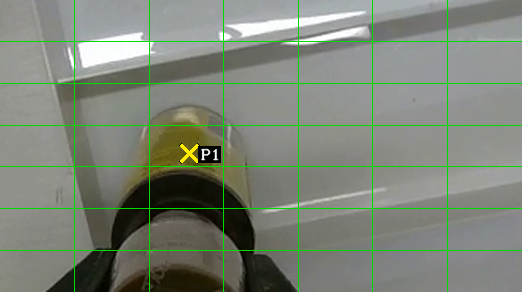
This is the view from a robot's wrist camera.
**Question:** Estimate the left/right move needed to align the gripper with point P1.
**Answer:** right: 0.001 m

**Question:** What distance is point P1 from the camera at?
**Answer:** 0.172 m

